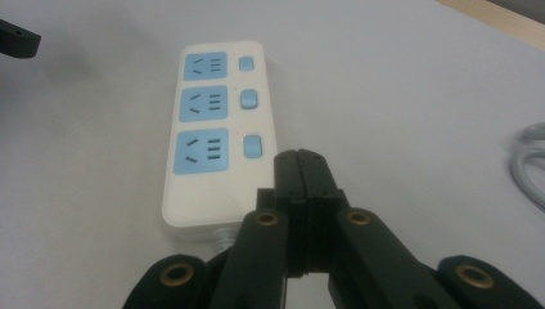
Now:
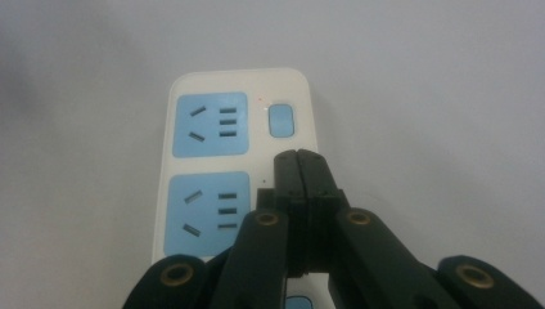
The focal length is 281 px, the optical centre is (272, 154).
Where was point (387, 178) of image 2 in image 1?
[315, 102]
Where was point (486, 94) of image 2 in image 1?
[379, 59]
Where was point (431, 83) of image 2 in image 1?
[345, 54]
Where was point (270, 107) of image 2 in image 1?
[240, 57]
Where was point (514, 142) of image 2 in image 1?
[395, 82]
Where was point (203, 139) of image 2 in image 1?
[201, 72]
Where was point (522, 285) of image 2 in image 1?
[394, 149]
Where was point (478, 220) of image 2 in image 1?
[371, 121]
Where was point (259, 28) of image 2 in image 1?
[236, 30]
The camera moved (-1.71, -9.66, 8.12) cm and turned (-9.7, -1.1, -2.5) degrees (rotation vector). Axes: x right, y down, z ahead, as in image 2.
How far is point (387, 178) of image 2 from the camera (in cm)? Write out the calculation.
In image 1: (315, 102)
Lens distortion: small
Without the rotation = (315, 102) rotated by (9.7, 1.1, 2.5) degrees = (326, 53)
Disparity in y = 53 − 178 = -125 px
Pixels from centre = 53 − 154 = -101 px
Depth = (focal length × move down − pixels from centre × move ahead) / disparity = (281 × (-9.66) − (-101) × 8.12) / (-125) = (-2714.46 − (-820.12)) / (-125) = -1894.34 / (-125) = 15.2 cm
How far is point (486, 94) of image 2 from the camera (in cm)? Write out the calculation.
In image 1: (379, 59)
Lens distortion: small
Without the rotation = (379, 59) rotated by (9.7, 1.1, 2.5) degrees = (399, 7)
Disparity in x = 399 − 486 = -87 px
Pixels from centre = 399 − 272 = 127 px
Depth = (focal length × move right − pixels from centre × move ahead) / disparity = (281 × (-1.71) − 127 × 8.12) / (-87) = (-480.51 − 1031.24) / (-87) = -1511.75 / (-87) = 17.4 cm
